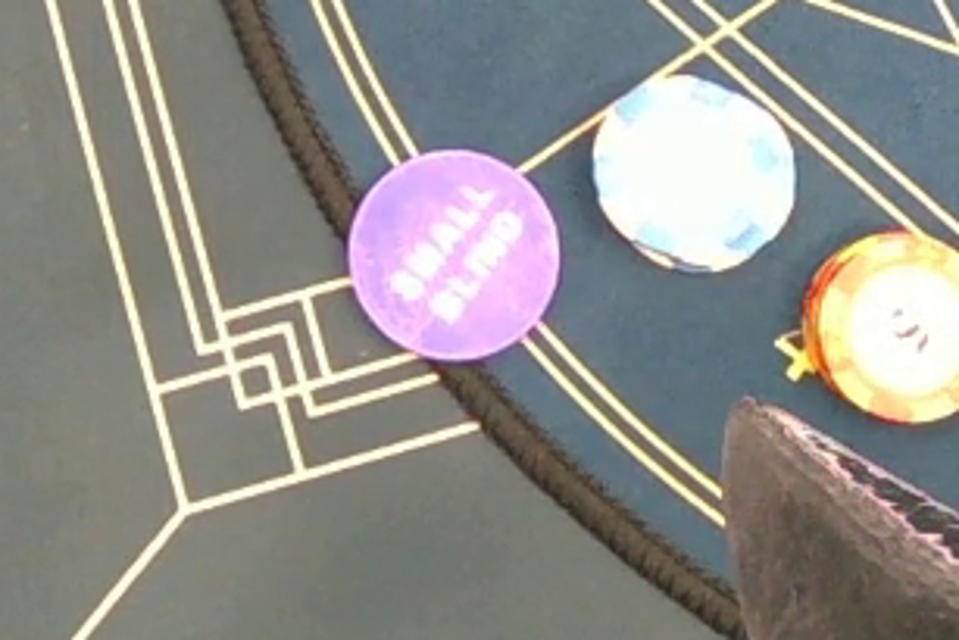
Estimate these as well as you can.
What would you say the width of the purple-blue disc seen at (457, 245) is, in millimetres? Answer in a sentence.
A gripper closing on the purple-blue disc seen at (457, 245) needs an opening of about 46 millimetres.

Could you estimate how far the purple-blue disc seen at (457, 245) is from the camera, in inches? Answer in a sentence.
The purple-blue disc seen at (457, 245) has a depth from the camera of 11.9 inches.

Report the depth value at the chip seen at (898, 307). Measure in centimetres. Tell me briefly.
The depth of the chip seen at (898, 307) is 29.2 centimetres.

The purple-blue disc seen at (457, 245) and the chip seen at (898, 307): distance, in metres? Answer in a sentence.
Taking depth into account, the purple-blue disc seen at (457, 245) and the chip seen at (898, 307) are 0.097 metres apart.

